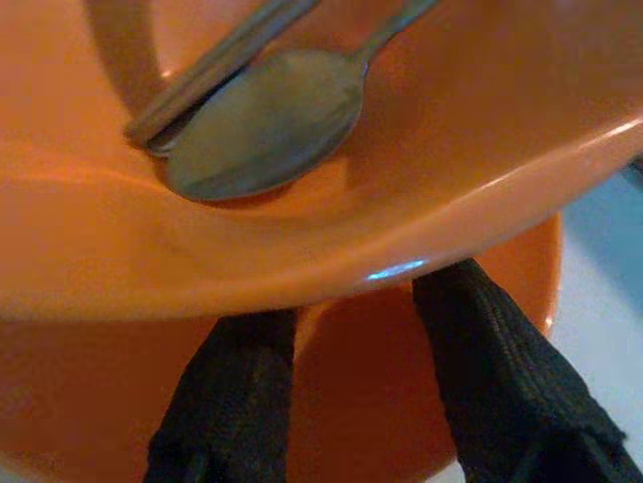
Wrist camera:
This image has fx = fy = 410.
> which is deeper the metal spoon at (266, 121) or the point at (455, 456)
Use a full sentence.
Of the metal spoon at (266, 121) and the point at (455, 456), the one sitting further away is the metal spoon at (266, 121).
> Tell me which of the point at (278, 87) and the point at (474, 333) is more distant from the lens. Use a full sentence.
Of the pair the point at (278, 87) and the point at (474, 333), the one farther out is the point at (278, 87).
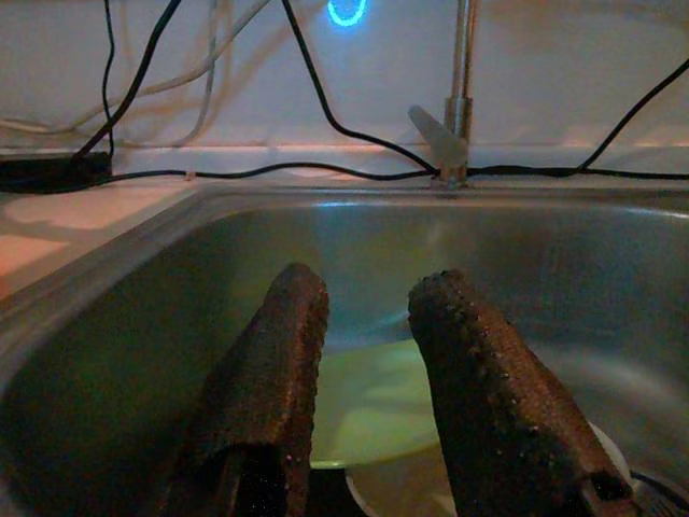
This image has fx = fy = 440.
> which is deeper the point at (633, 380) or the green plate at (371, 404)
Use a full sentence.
Of the point at (633, 380) and the green plate at (371, 404), the one sitting further away is the point at (633, 380).
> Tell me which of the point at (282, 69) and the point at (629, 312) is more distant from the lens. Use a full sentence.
Of the pair the point at (282, 69) and the point at (629, 312), the one farther out is the point at (282, 69).
